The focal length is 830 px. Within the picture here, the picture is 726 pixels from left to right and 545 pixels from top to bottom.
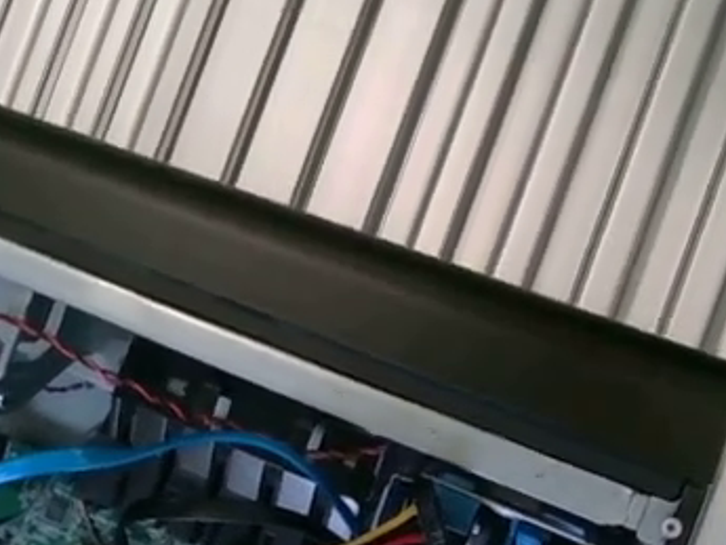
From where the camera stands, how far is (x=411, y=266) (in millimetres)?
223

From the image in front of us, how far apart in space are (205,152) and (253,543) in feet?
0.687

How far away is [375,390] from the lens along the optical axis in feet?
0.719

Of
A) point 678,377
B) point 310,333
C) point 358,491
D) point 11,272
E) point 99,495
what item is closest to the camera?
point 678,377

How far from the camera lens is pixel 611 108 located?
38.2cm

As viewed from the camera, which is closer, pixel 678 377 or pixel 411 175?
pixel 678 377

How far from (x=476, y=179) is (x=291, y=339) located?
19.4cm

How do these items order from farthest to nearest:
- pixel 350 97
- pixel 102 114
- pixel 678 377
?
pixel 102 114
pixel 350 97
pixel 678 377

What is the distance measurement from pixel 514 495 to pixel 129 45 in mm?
337

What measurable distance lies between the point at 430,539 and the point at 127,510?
0.097 meters

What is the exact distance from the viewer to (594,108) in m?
0.383

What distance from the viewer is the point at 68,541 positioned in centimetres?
39.5

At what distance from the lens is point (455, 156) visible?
396mm

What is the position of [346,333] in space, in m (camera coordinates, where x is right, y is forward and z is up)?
(-0.004, 0.220, -0.016)

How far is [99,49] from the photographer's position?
0.448m

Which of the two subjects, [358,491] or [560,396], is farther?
[358,491]

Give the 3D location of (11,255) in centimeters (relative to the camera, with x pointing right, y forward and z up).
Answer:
(-10.5, 24.8, 0.5)

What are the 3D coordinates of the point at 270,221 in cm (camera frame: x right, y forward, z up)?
(-2.6, 23.3, 1.4)

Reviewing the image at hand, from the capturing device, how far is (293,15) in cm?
42.8

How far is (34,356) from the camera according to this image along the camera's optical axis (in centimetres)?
27.4

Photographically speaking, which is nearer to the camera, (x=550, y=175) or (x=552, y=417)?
(x=552, y=417)

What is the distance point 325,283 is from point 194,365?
0.099m

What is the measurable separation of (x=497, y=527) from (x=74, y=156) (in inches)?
6.53
